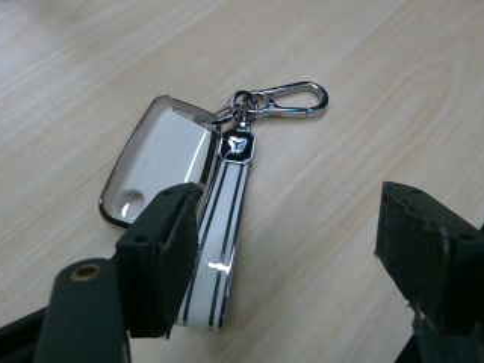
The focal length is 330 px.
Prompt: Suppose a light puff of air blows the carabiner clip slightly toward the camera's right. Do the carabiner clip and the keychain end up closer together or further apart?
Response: further apart

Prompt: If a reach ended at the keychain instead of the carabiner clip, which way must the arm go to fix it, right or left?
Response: right

